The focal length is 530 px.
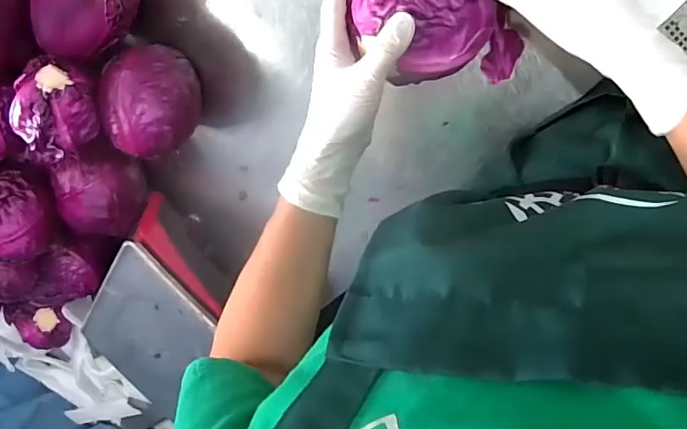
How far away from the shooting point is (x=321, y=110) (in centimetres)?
35.5

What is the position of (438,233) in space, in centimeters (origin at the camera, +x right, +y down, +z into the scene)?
(4.7, 1.0, 25.8)

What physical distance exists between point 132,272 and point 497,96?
422mm

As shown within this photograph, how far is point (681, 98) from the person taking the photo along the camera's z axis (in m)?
0.27

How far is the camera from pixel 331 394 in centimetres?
21.8

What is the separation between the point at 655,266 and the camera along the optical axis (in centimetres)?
20.9

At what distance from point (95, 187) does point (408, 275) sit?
0.41 m

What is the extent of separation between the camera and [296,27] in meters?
0.47

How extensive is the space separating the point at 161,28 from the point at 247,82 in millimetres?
119

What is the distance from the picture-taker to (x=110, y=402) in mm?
900

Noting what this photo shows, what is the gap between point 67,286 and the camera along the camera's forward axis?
2.057ft

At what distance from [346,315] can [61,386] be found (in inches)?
37.77

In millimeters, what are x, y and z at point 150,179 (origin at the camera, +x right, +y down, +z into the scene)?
(-245, -38, 633)

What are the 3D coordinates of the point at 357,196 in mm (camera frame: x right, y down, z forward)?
(14, -18, 531)

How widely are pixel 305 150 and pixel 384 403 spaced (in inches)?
8.14

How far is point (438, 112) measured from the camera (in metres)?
0.46

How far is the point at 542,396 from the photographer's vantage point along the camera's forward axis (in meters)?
0.18
